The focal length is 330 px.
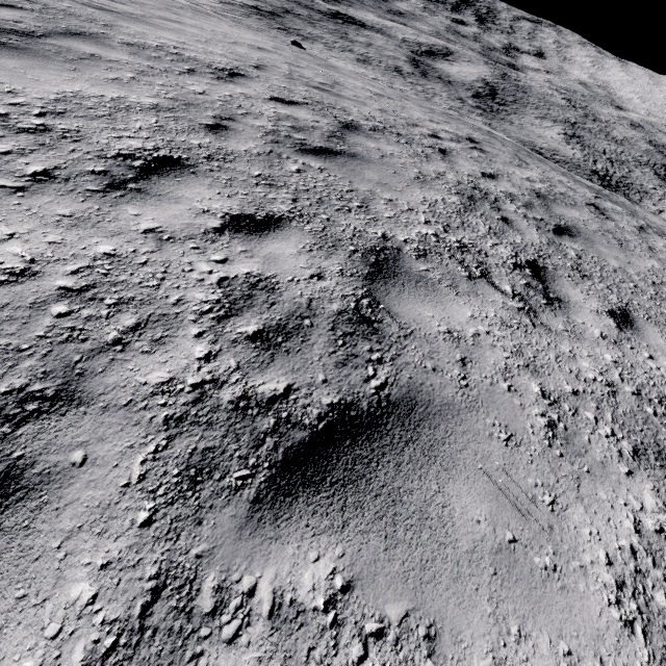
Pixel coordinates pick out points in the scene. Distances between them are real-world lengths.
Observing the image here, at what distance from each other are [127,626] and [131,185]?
2751mm

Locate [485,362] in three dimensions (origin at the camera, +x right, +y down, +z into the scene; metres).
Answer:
(1.12, 0.22, 2.45)

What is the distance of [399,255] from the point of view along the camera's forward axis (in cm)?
316

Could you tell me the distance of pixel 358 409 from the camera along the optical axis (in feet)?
6.00

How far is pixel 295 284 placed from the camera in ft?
7.81

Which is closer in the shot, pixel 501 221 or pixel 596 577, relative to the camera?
pixel 596 577

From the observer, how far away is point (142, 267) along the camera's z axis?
2.04 meters

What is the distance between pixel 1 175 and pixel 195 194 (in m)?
1.22

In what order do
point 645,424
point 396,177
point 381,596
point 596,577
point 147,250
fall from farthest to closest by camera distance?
point 396,177, point 645,424, point 147,250, point 596,577, point 381,596

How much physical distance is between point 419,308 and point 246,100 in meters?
4.47

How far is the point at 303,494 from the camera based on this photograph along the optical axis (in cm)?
145

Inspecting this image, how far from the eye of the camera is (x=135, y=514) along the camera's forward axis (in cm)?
122

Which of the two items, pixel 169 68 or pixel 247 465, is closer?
pixel 247 465

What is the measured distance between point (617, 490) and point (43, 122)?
5133mm

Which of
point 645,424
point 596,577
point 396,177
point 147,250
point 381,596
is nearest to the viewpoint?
point 381,596

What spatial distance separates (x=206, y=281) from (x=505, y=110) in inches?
3256

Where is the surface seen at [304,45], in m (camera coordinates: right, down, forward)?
(-3.79, -38.07, 44.06)

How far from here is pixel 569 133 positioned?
6744 cm

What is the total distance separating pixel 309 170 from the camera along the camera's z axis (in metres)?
3.92

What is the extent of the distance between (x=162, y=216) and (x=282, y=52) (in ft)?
33.3

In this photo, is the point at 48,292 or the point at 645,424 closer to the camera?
the point at 48,292

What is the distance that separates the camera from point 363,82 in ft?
37.6

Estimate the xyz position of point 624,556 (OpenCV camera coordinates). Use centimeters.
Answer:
(151, 116, 172)
